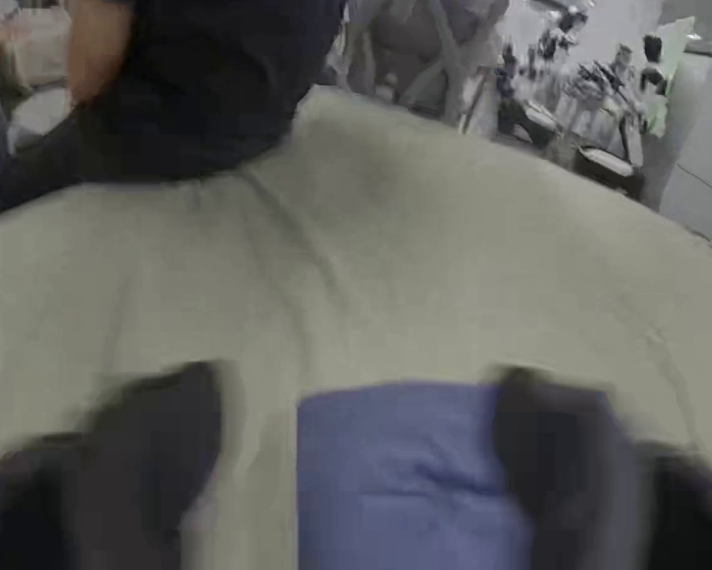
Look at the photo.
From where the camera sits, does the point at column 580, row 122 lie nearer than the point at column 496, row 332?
No
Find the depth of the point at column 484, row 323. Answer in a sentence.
I'd say 34.5 centimetres.
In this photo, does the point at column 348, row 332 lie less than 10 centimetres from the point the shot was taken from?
No
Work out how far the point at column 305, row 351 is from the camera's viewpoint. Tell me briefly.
Close to 27.7 centimetres.
